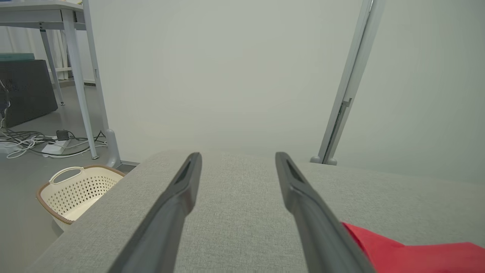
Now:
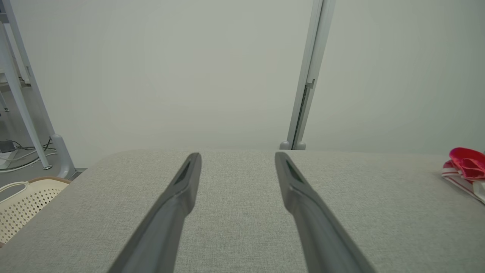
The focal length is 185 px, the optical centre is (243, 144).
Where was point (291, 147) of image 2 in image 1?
[322, 162]
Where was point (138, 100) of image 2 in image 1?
[184, 106]
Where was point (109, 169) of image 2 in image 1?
[164, 163]
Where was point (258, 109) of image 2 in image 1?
[293, 123]
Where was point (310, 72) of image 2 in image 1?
[348, 90]
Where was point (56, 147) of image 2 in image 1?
[106, 140]
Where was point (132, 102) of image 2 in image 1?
[179, 107]
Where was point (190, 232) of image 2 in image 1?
[239, 222]
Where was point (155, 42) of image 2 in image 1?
[206, 56]
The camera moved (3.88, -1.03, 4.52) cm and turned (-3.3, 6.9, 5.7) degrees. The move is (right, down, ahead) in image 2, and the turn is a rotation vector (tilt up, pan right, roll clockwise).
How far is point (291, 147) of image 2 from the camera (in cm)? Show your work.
Match in image 1: (322, 162)
Lens distortion: small
Corrected for the turn = (322, 162) rotated by (3.3, -6.9, -5.7) degrees = (297, 144)
Disparity in x = 297 - 291 = 6 px, too small to triangulate
Depth ≈ 82.8 cm
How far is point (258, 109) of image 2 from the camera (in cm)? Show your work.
Match in image 1: (293, 123)
Lens distortion: small
Corrected for the turn = (293, 123) rotated by (3.3, -6.9, -5.7) degrees = (267, 109)
Disparity in x = 267 - 258 = 9 px, too small to triangulate
Depth ≈ 73.3 cm
